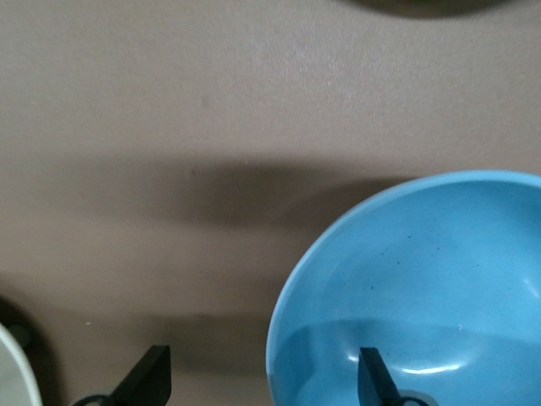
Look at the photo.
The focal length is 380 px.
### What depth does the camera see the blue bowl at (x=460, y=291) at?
Looks like 162 millimeters.

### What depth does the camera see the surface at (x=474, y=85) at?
Looks like 154 millimeters.

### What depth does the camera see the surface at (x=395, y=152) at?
Looks like 162 millimeters.

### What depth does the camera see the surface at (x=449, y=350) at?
Looks like 167 millimeters.

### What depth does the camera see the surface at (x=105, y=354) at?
Looks like 197 millimeters.

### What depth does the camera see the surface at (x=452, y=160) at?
Looks like 161 millimeters.

